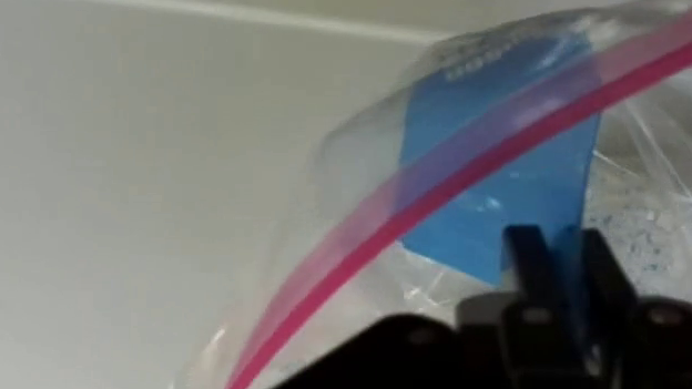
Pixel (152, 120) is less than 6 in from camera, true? No.
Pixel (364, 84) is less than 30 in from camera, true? Yes.
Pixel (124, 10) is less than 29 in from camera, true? Yes.
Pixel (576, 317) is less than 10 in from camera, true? Yes.
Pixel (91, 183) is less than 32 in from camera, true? Yes.
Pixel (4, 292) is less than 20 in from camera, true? Yes.
